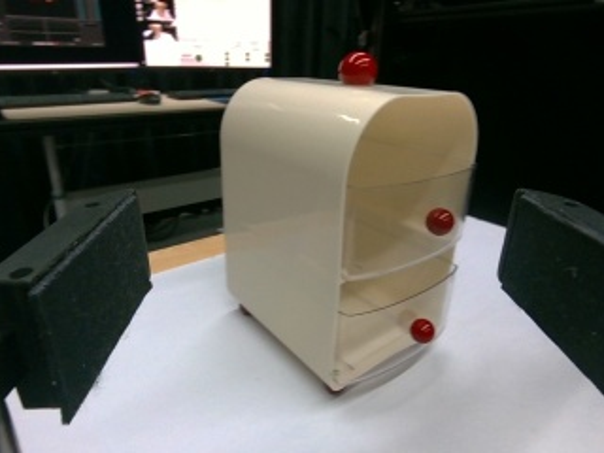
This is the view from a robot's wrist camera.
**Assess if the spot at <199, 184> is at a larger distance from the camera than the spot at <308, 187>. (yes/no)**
Yes

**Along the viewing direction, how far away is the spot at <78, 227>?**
Roughly 7.8 cm

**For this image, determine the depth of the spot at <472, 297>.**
Roughly 43.9 cm

